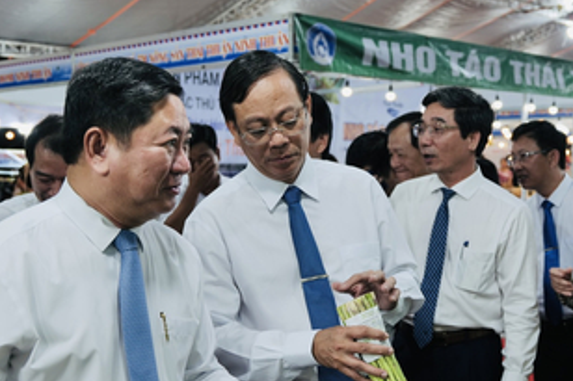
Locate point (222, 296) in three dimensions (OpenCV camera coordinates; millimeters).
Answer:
(-174, 296, 2163)

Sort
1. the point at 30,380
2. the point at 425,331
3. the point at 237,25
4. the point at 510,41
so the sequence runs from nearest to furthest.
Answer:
the point at 30,380
the point at 425,331
the point at 237,25
the point at 510,41

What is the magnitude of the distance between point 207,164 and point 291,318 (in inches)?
70.3

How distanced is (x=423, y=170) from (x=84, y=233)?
9.33 ft

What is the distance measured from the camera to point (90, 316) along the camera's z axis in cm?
145

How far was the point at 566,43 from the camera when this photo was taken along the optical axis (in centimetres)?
1577

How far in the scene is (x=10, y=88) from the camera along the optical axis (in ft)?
27.5

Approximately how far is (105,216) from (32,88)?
23.2 ft

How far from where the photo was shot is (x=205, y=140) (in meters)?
4.14

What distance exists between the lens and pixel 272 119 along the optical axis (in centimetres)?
205

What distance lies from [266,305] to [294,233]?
22cm

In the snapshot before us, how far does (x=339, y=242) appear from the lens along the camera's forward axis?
225 cm

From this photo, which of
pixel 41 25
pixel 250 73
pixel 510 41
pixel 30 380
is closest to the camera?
pixel 30 380

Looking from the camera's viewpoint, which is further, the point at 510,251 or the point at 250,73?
the point at 510,251

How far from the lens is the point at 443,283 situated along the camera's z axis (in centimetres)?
283

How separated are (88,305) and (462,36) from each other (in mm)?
14198

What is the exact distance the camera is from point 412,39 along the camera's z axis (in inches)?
245

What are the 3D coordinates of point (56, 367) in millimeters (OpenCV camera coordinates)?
(-408, 319, 1429)

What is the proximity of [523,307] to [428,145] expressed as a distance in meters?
0.71

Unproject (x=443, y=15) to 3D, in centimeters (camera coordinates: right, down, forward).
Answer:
(287, -319, 1375)

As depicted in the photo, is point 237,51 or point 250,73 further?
point 237,51

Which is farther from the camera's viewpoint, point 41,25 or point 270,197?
point 41,25

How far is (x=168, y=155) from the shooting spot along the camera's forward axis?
1476 mm
